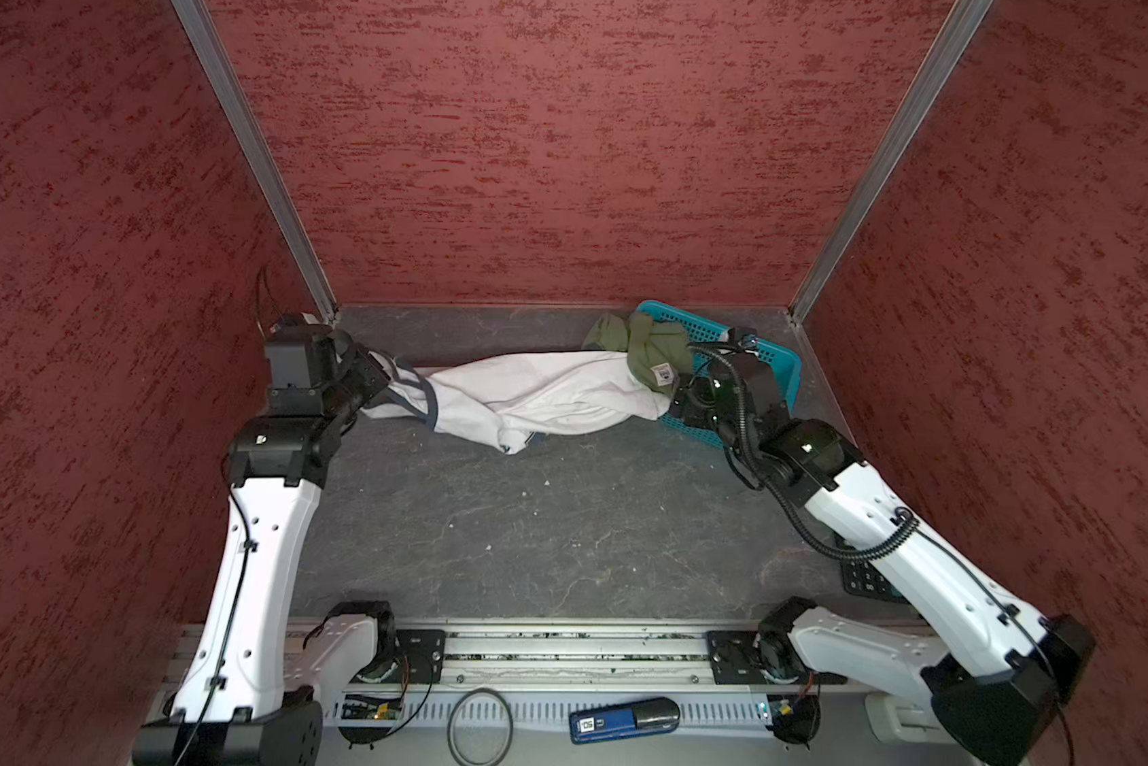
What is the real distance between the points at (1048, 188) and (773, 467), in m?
0.579
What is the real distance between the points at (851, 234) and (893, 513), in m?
0.823
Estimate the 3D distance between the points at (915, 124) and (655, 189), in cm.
46.7
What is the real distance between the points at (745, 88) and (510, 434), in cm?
73.8
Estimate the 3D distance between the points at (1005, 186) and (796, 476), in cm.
60.6
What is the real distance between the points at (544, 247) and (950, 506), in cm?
89.7
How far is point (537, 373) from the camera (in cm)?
95.3
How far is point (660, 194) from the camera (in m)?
1.023
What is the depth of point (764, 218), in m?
1.077
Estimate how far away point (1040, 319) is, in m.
0.672
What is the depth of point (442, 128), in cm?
92.1
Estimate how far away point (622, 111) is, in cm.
88.9
